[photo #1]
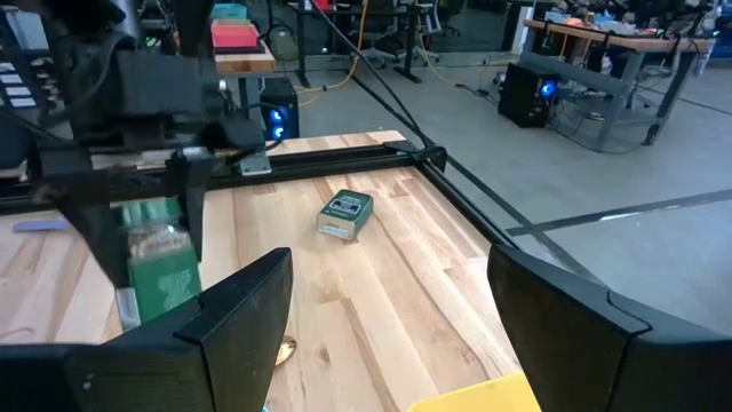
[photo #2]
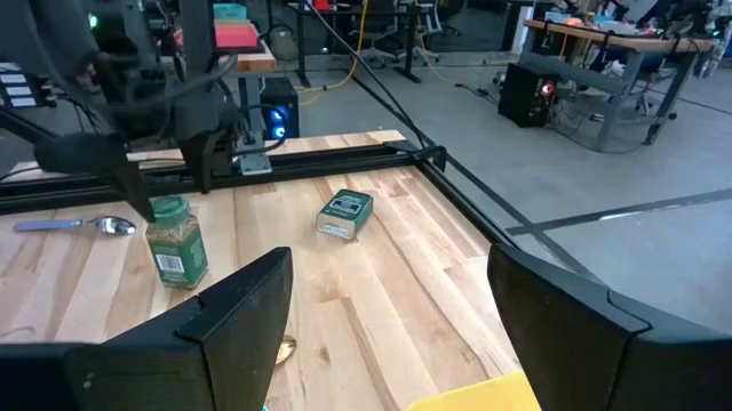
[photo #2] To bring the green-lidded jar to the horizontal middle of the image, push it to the right.
